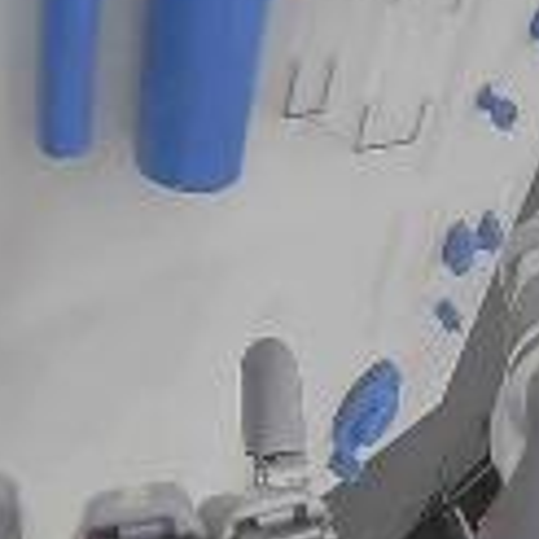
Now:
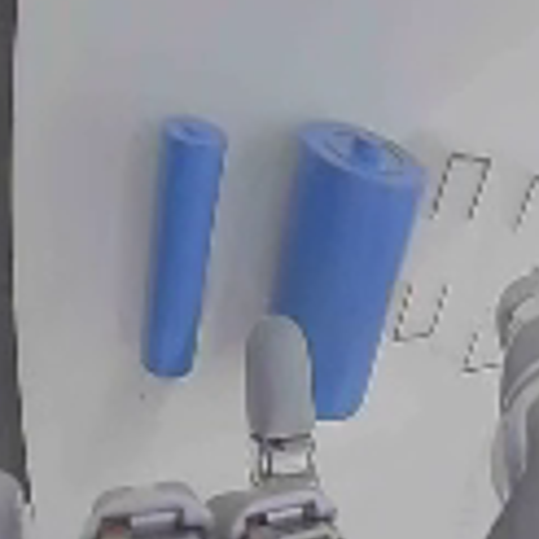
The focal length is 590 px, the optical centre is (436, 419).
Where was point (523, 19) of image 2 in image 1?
out of view
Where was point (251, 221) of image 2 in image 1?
[138, 2]
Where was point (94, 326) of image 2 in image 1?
out of view
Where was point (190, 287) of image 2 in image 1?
[82, 62]
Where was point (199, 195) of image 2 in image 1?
out of view
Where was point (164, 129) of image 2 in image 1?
out of view
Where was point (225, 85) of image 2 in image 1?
out of view
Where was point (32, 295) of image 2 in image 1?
out of view
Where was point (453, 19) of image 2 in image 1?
out of view
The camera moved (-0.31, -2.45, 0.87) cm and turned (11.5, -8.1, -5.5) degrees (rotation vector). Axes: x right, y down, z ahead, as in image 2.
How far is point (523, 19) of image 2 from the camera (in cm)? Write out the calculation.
In image 1: out of view, so can't triangulate
Depth by eye ≈ 16.9 cm
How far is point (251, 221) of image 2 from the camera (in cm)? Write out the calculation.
In image 1: (138, 2)
Lens distortion: too large to triangulate
Depth by eye ≈ 14.6 cm
